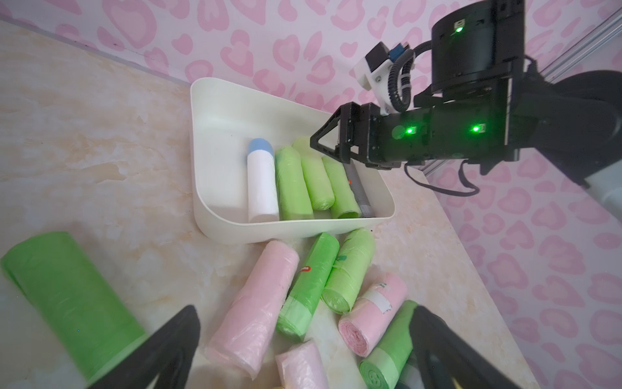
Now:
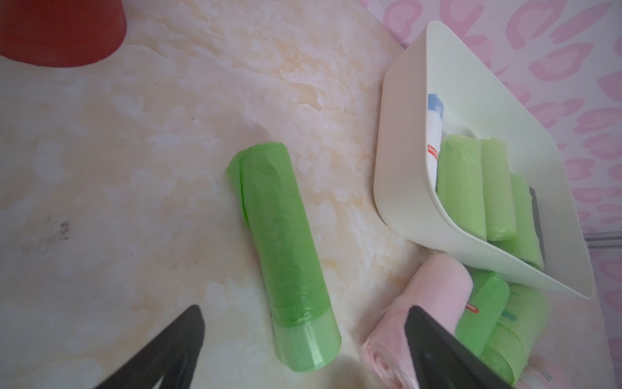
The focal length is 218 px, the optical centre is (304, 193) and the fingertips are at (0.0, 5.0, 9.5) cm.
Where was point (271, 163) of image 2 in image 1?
[37, 255]
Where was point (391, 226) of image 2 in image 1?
[221, 242]
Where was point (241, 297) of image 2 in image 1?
[54, 379]
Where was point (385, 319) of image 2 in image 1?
[224, 318]
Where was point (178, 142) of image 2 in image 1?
out of view
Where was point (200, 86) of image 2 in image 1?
out of view
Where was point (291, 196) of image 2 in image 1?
[76, 268]
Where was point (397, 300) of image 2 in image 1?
[237, 296]
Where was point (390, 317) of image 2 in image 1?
[226, 315]
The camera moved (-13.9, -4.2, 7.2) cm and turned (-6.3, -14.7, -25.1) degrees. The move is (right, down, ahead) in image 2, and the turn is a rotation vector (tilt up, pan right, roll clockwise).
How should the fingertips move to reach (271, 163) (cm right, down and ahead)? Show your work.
In image 1: (37, 255)
Lens distortion: small
Corrected for the turn = (37, 255) rotated by (6.3, 14.7, 25.1) degrees = (148, 138)
Disparity in x = 148 - 271 = -123 px
Pixels from centre = 148 - 304 = -156 px
Depth = (focal length · move right - pixels from centre · move ahead) / disparity = (218 · (-13.9) - (-156) · 7.2) / (-123) = (-3030.2 - (-1123.2)) / (-123) = -1907 / (-123) = 15.5 cm
Right of the camera = (x - centre x) · depth / focal length = (271 - 304) · 15.5 / 218 = -2.3 cm
Down from the camera = (y - centre y) · depth / focal length = (163 - 193) · 15.5 / 218 = -2.1 cm
From the fingertips = (right, down, depth) - fingertips = (-2.3, -2.1, 15.5) - (0.0, 5.0, 9.5) = (-2.3, -7.1, 6.0) cm
Between the fingers? no
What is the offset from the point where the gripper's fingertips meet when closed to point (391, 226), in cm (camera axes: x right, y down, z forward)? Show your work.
In image 1: (221, 242)
Lens distortion: small
Corrected for the turn = (221, 242) rotated by (6.3, 14.7, 25.1) degrees = (273, 190)
Disparity in x = 273 - 391 = -118 px
Pixels from centre = 273 - 304 = -31 px
Depth = (focal length · move right - pixels from centre · move ahead) / disparity = (218 · (-13.9) - (-31) · 7.2) / (-118) = (-3030.2 - (-223.2)) / (-118) = -2807 / (-118) = 23.8 cm
Right of the camera ≈ 9.6 cm
Down from the camera ≈ 3.3 cm
From the fingertips = (right, down, depth) - fingertips = (9.6, 3.3, 23.8) - (0.0, 5.0, 9.5) = (9.6, -1.7, 14.3) cm
Between the fingers? no
